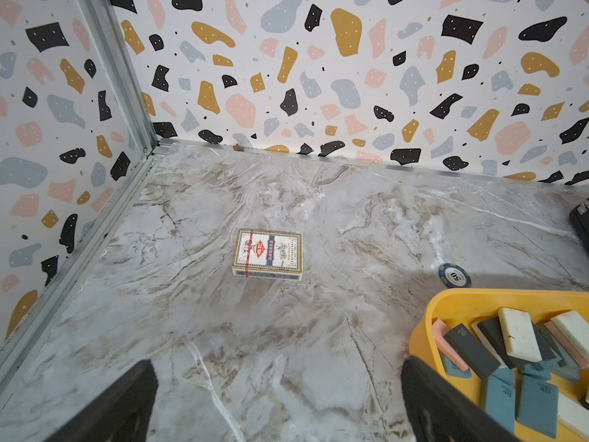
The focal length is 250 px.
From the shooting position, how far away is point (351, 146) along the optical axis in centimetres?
50.9

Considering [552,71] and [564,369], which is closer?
[564,369]

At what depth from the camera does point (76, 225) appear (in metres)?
0.362

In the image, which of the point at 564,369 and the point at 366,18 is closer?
the point at 564,369

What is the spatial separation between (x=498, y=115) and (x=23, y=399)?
0.728 meters

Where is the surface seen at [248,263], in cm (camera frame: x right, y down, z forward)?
(-5.8, 5.0, 30.4)

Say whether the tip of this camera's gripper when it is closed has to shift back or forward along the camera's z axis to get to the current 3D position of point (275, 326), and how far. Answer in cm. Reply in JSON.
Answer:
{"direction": "forward", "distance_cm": 18.4}

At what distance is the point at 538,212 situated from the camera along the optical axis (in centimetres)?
44.7

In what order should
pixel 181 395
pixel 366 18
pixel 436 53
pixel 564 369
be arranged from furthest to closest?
pixel 436 53, pixel 366 18, pixel 564 369, pixel 181 395

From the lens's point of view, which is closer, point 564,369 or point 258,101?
point 564,369

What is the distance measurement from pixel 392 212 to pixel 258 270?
0.793 ft

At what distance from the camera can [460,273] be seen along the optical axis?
1.140 feet

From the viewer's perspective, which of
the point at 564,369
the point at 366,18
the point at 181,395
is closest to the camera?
the point at 181,395

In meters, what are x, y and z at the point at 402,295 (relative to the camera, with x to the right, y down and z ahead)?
(0.135, 0.089, 0.319)

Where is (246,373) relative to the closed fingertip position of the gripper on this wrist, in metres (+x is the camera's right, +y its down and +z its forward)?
(-0.043, 0.091, 0.152)

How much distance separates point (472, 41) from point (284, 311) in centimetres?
44.9

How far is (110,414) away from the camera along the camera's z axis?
0.066 m

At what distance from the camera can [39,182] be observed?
30.4 centimetres

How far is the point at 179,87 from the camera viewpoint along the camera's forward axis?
17.38 inches

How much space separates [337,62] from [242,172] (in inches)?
8.87

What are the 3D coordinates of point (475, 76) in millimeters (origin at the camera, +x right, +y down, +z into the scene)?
(282, -212, 418)

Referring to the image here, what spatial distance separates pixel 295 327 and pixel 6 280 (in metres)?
0.349

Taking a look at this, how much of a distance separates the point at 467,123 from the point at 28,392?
690 millimetres

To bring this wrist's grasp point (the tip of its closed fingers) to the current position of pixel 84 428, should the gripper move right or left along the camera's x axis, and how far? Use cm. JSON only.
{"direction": "left", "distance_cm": 4.8}

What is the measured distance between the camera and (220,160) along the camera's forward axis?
45.7 centimetres

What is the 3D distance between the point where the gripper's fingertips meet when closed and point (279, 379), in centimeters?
18.0

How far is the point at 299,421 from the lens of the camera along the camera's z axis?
0.739 feet
